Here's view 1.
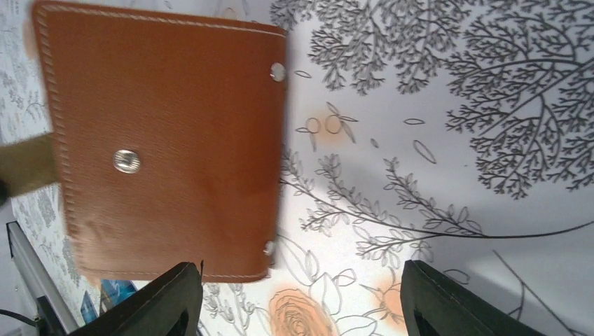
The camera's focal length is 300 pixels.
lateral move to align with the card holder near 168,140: 5 centimeters to the left
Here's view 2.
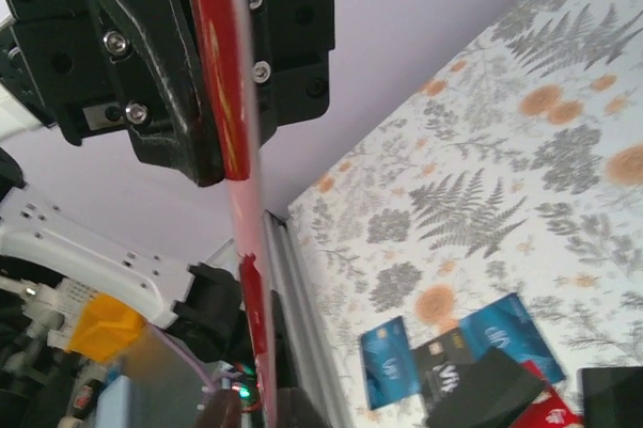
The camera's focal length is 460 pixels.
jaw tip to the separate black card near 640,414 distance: 30 centimeters
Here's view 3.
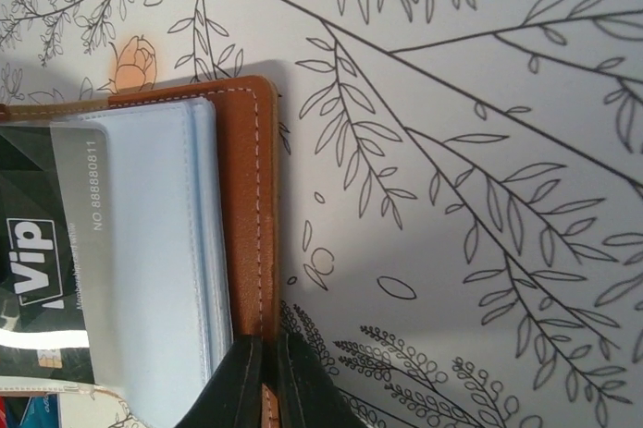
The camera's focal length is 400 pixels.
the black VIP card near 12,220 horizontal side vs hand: left
